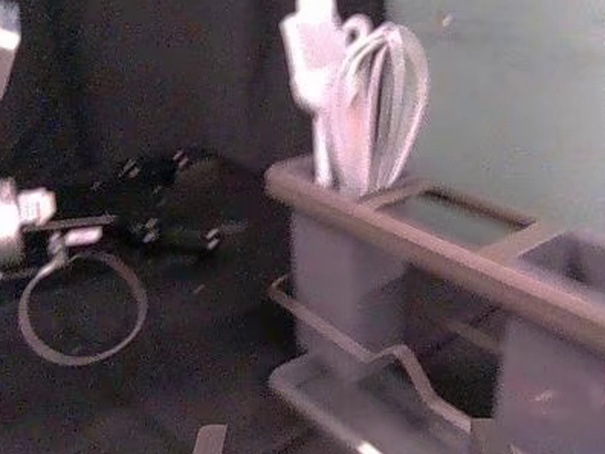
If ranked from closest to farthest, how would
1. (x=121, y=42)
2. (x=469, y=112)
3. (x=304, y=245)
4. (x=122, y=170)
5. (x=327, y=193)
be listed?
(x=327, y=193)
(x=304, y=245)
(x=122, y=170)
(x=121, y=42)
(x=469, y=112)

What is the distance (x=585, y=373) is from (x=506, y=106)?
679mm

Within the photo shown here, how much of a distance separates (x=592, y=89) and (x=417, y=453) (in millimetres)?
577

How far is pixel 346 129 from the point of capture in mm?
326

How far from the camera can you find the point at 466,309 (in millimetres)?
523

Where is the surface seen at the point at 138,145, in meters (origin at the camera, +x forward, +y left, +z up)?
(0.889, 0.242, 0.120)

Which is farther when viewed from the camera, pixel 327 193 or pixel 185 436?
pixel 185 436

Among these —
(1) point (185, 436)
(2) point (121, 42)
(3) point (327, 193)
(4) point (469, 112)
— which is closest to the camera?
(3) point (327, 193)

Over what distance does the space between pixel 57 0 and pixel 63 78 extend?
9.7 cm

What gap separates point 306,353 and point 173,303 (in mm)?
134

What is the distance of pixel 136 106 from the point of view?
0.86 metres

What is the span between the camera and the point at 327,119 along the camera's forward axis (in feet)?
1.06

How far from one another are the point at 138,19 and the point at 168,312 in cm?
48.3

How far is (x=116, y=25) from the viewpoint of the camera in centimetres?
80.5

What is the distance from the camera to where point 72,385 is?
0.42m

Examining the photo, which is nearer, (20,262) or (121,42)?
(20,262)

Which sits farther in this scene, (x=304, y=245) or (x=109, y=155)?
(x=109, y=155)

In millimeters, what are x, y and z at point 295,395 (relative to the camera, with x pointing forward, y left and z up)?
(400, 4, -111)

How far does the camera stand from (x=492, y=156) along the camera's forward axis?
34.81 inches

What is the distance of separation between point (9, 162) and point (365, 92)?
61.9 centimetres

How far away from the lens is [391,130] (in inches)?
12.54

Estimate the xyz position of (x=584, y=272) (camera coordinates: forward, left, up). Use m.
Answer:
(0.263, -0.124, -0.020)

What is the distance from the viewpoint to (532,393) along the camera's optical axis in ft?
0.82
